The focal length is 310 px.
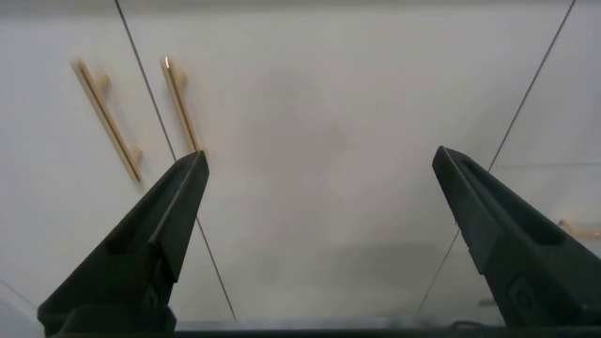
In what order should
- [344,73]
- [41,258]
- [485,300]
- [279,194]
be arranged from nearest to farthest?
[344,73]
[279,194]
[41,258]
[485,300]

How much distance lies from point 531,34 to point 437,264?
1.271ft

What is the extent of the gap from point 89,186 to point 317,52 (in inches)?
13.08

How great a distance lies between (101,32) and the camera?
265mm

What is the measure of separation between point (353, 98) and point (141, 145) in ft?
0.798

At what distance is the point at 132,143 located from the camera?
348 millimetres

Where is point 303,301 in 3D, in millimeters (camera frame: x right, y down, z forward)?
(9, 264, 623)

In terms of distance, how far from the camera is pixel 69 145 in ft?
1.137

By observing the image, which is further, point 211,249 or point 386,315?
point 386,315

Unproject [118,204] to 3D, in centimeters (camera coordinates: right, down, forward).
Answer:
(-24.5, 4.3, 41.3)

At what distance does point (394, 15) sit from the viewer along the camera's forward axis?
261 mm

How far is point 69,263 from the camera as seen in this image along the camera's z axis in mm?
504

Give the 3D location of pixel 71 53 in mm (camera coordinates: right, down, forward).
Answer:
(-208, -109, 276)

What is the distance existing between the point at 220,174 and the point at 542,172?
41.8 cm

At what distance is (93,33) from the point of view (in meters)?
0.266

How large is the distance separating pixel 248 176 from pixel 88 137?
0.183 metres

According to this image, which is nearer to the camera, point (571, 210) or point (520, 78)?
point (520, 78)

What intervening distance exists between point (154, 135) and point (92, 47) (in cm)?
10.2

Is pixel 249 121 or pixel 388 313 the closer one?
pixel 249 121

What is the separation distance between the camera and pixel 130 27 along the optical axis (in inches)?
10.35

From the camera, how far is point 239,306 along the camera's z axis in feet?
2.068

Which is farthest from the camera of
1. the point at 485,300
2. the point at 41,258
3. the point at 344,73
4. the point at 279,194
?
the point at 485,300

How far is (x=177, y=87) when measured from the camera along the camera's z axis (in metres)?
0.294
